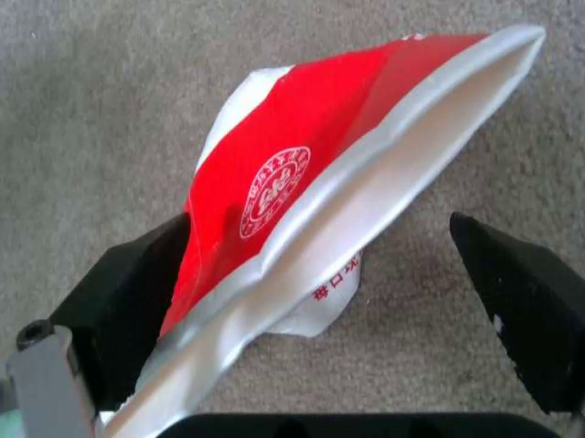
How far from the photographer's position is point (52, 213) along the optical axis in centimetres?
21.6

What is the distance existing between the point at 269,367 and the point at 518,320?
116mm

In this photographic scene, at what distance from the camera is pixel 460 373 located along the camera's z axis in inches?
5.40

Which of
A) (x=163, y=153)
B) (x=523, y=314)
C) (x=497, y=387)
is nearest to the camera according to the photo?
(x=523, y=314)

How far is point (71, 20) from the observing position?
232 millimetres

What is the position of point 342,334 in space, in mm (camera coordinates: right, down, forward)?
(25, 45, 153)

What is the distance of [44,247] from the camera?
0.705 ft

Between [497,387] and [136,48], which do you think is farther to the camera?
[136,48]

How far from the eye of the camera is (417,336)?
5.64 inches

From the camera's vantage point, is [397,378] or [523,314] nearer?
[523,314]

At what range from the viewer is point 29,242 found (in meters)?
0.219

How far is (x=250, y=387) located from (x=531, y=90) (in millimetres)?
182

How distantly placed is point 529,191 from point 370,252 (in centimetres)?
7.5

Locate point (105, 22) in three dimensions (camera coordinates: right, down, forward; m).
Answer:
(-0.142, -0.111, 0.223)

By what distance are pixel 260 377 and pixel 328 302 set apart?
5.1 cm

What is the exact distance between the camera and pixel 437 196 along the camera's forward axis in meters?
0.146

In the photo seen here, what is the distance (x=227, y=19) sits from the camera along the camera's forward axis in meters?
0.192

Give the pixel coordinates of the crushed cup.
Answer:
(317, 230)
